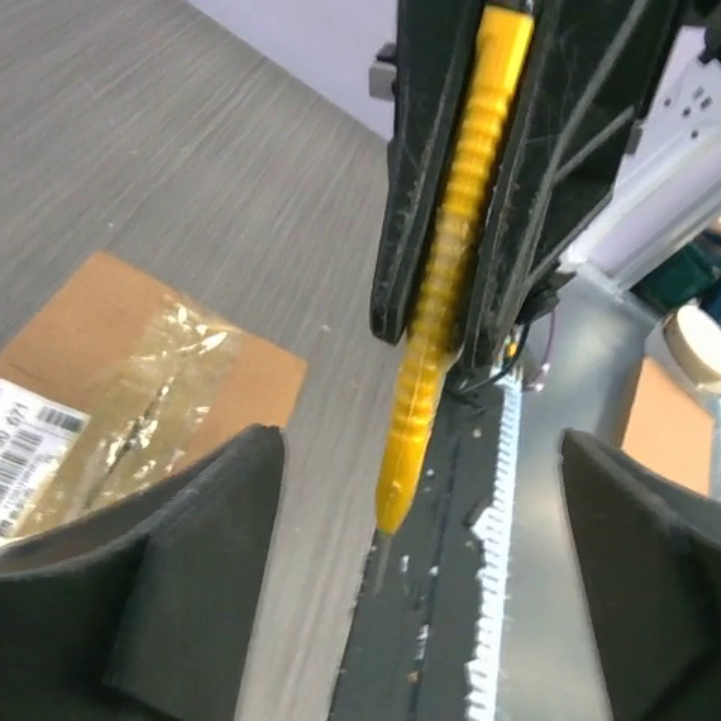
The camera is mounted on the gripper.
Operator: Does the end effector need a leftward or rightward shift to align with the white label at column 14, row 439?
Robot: Left.
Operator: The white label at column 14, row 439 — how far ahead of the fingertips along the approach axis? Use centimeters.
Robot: 6.8 cm.
